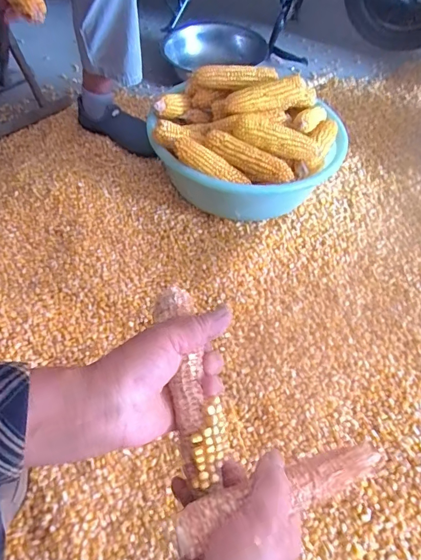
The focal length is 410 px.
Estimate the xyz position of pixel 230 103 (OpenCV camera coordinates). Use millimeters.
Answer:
(44, -384, 888)

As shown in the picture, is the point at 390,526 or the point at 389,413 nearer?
the point at 390,526

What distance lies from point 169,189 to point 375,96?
713 mm

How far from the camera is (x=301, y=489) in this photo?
0.999 ft

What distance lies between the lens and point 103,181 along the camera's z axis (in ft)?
3.279

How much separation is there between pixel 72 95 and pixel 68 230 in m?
0.846

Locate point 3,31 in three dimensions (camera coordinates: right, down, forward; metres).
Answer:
(-0.657, -0.790, 1.299)

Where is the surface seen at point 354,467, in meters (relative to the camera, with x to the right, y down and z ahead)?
(0.115, 0.151, 0.328)

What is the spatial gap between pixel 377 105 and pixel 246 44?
0.513 m

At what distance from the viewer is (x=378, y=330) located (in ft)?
2.444

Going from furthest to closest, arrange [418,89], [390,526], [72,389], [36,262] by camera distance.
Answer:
[418,89]
[36,262]
[390,526]
[72,389]

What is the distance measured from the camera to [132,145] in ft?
3.684

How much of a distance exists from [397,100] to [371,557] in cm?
116.0

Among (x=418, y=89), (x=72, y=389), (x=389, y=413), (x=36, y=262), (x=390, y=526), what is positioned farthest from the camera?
(x=418, y=89)

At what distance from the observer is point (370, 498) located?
59.0 cm

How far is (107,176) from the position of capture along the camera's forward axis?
101.0 centimetres

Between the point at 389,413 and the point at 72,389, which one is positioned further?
the point at 389,413

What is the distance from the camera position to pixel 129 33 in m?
0.915

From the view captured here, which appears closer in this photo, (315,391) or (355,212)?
(315,391)

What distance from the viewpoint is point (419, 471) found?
1.996 ft

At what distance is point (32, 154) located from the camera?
111.0 centimetres

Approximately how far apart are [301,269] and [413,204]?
1.077ft

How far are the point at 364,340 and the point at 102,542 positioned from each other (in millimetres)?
515
